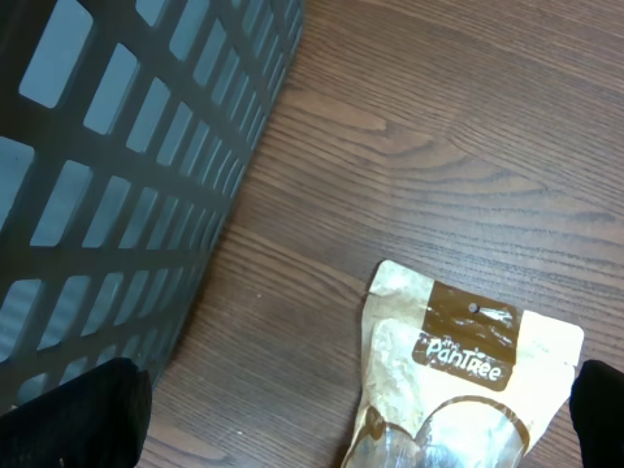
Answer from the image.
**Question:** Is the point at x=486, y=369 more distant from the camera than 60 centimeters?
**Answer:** No

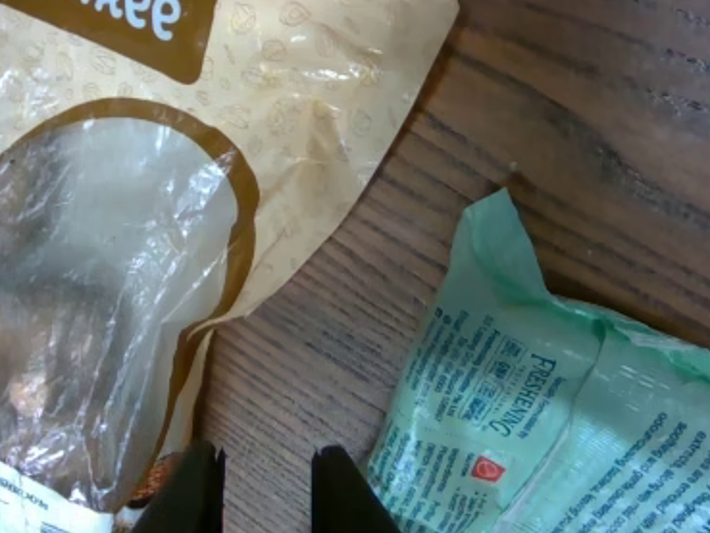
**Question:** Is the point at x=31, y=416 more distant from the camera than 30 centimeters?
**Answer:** No

